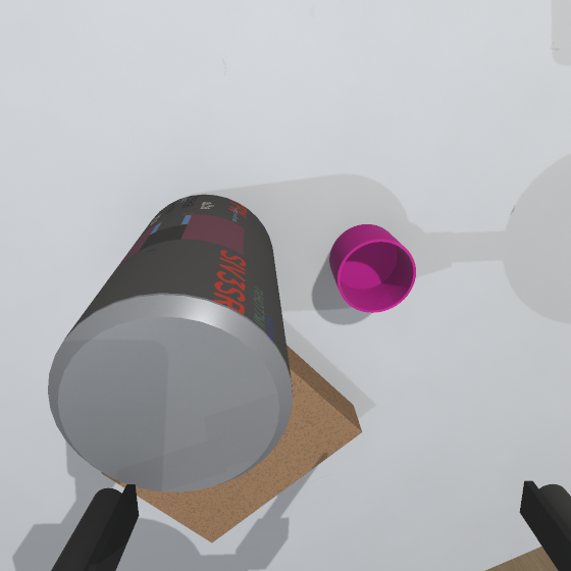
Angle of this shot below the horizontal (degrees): 66
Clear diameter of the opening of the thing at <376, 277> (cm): 3.5
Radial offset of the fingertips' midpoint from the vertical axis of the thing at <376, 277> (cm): 4.4
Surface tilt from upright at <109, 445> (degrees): 90
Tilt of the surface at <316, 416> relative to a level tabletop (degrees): 0
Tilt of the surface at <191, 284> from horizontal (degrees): 90
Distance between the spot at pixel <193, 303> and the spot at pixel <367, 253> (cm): 14.2
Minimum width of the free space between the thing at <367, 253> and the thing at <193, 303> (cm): 2.9
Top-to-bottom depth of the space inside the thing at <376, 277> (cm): 2.4
